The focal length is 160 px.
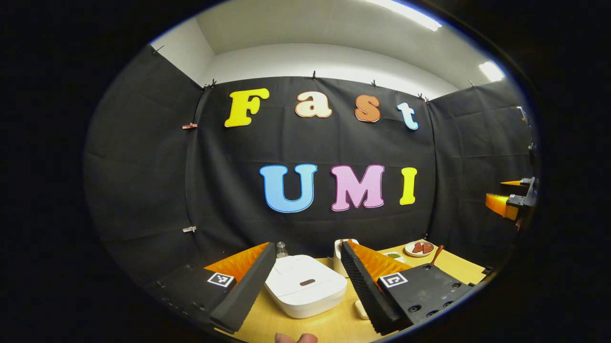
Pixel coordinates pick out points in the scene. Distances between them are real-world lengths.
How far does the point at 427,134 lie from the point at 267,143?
4.087 ft

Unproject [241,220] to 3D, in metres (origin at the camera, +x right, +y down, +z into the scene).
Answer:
(-0.399, 0.317, 0.836)

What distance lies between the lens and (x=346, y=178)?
89.5 centimetres

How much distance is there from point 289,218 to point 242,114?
80.9cm

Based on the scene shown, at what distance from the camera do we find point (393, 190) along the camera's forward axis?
90.3cm

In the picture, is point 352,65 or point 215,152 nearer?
point 215,152

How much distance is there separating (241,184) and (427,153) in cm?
136.9

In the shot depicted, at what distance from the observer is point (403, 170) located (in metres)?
0.91

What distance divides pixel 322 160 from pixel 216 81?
114.0 cm

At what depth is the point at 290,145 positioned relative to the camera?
881mm

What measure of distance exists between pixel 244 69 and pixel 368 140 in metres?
1.16

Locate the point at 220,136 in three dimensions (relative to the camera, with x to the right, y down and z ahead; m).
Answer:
(-0.553, -0.288, 0.843)

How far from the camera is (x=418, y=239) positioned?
90.5 cm

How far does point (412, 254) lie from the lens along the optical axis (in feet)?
2.10

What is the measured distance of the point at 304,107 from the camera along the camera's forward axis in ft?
2.93

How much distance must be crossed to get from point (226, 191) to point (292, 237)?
0.51 m

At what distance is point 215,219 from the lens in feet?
2.66

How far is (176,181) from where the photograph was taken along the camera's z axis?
65.5cm

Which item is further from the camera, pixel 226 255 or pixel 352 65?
pixel 352 65

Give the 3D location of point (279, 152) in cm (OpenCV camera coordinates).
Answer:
(-15.6, -15.4, 87.6)
